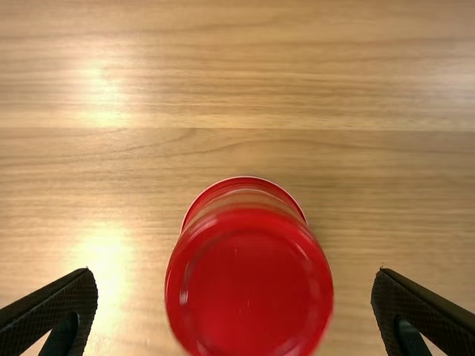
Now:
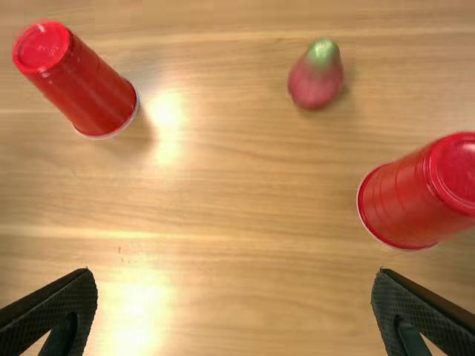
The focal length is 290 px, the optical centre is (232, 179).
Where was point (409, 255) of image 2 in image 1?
out of view
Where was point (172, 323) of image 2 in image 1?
out of view
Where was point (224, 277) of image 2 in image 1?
out of view
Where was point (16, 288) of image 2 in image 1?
out of view
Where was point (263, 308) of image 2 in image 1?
out of view
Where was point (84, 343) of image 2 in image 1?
on the gripper
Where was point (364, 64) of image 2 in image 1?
[332, 185]
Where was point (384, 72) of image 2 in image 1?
[363, 202]
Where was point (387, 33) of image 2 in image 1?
[374, 126]
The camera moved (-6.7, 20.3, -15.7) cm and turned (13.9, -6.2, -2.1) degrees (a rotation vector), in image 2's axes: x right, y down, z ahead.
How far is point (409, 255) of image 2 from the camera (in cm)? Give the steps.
Match in image 1: out of view, so can't triangulate
Depth ≈ 28.9 cm
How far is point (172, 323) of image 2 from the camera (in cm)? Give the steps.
Match in image 1: out of view, so can't triangulate
Depth ≈ 30.0 cm
